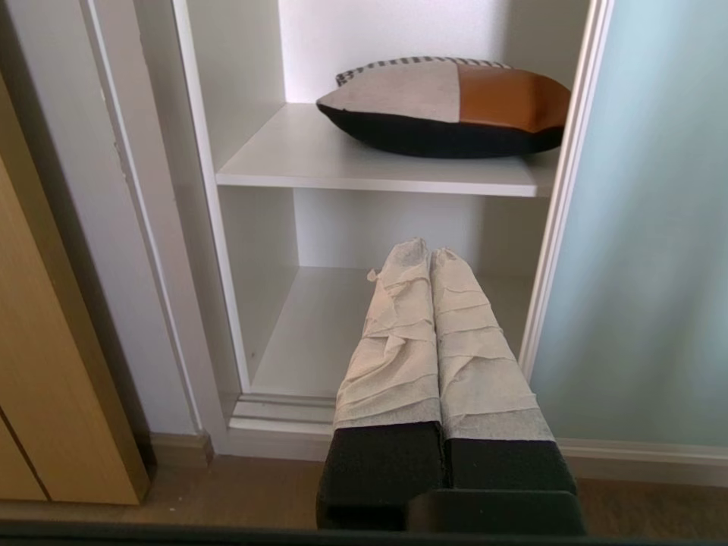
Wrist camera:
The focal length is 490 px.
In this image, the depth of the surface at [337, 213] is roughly 1.280 m.
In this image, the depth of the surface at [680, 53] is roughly 0.510 m.
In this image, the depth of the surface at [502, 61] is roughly 1.066 m.
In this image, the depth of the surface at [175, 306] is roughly 0.766 m.
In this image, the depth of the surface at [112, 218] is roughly 0.693 m.
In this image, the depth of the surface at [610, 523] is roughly 0.820 m.
